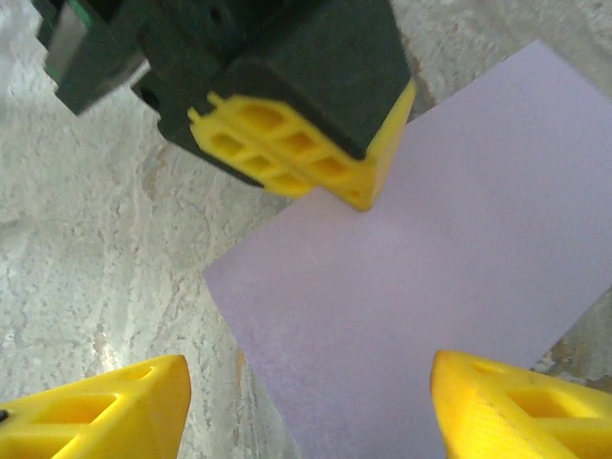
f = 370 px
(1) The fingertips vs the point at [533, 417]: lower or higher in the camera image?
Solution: higher
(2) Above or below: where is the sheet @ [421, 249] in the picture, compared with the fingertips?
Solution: above
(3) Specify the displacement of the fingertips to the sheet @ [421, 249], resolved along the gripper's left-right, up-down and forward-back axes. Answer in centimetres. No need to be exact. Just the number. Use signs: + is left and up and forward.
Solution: (-4, 1, 4)
